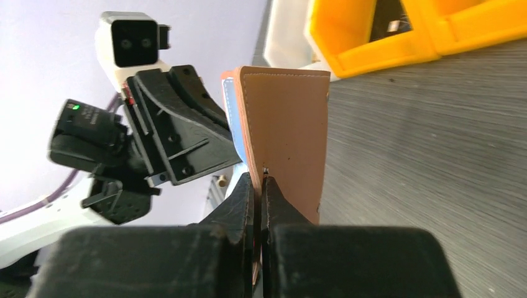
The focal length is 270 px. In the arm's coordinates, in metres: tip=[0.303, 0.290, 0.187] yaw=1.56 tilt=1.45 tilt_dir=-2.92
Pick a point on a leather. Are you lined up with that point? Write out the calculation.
Leather: at (280, 127)
Spot straight below the gripper: (314, 189)
Gap right in the image ≈ 0.032 m (measured parallel to the ground, though from here the point appears left of the landing spot)
Gap up in the image ≈ 0.016 m
Image right, in the arm's axes = (cos(yaw), sin(yaw)) = (cos(1.56), sin(1.56)) = (0.011, 1.000)
Image up, in the arm's axes = (-sin(yaw), cos(yaw)) = (-1.000, 0.011)
Move = gap right × image right + gap up × image up = 0.032 × (0.011, 1.000) + 0.016 × (-1.000, 0.011) = (-0.016, 0.032) m
New position = tip + move = (0.303, 0.290) + (-0.016, 0.032) = (0.287, 0.322) m
Distance to move = √((-0.016)² + 0.032²) = 0.036 m
Lined up (within 0.02 m)? 0.036 ≥ 0.02, so no
